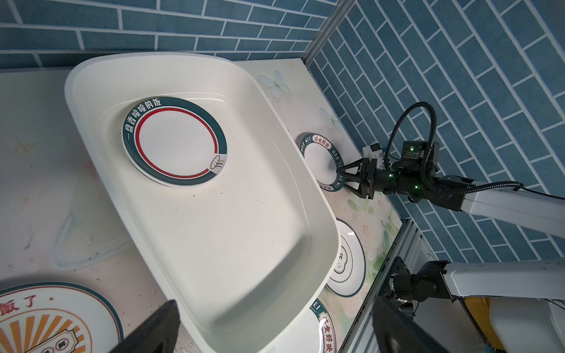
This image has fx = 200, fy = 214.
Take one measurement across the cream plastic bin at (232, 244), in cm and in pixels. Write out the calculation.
Physical size ≈ 46.1 cm
Edges: (137, 53), (289, 328)
Size in the image = √((289 - 137)² + (328 - 53)²) = 314 px
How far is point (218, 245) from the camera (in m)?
0.359
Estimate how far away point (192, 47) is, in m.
0.472
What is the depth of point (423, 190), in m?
0.441
